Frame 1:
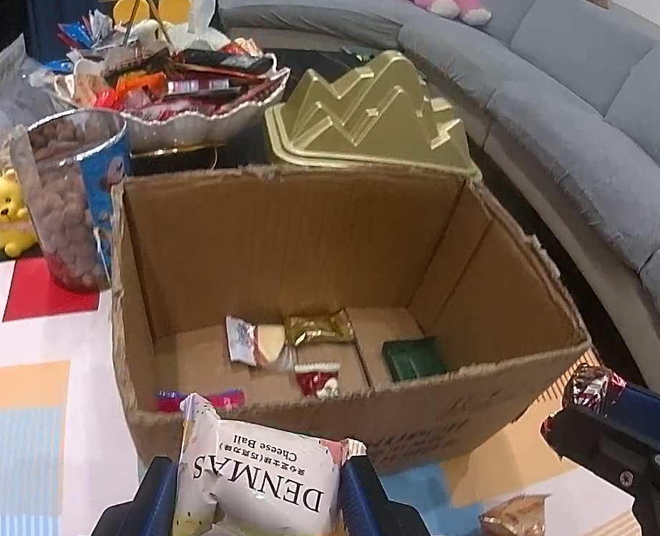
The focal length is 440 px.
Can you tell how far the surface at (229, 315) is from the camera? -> 32.7 cm
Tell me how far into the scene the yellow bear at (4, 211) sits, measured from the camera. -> 33.7 cm
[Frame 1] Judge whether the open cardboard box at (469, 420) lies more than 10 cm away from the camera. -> yes
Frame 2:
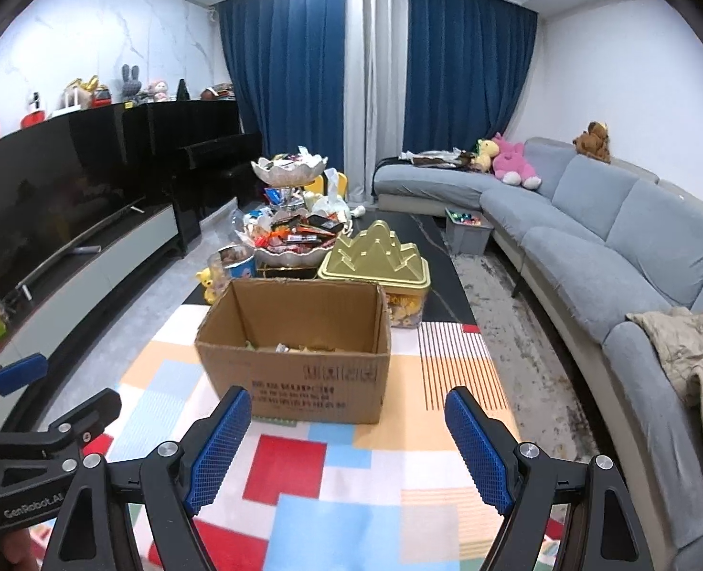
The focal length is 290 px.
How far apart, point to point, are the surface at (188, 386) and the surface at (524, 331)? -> 129.7 cm
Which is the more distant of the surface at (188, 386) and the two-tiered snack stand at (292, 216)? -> the two-tiered snack stand at (292, 216)
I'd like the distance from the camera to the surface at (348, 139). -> 247.3 cm
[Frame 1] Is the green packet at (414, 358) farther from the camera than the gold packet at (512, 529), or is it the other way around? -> the green packet
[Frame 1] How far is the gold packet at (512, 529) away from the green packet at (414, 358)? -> 15.2 cm
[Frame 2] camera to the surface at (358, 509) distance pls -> 27.9 cm
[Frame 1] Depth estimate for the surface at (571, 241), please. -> 104.0 cm
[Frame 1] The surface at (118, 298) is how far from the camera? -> 16.3 cm
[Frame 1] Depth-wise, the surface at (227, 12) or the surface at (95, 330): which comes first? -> the surface at (95, 330)
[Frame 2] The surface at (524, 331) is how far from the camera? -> 116.2 cm
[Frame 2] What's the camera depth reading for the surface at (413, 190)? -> 192.3 cm
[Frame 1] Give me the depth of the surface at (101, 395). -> 28.3 cm
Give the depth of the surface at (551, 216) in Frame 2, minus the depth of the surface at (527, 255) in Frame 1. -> 107.3 cm
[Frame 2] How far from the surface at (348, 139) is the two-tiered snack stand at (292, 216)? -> 206.3 cm
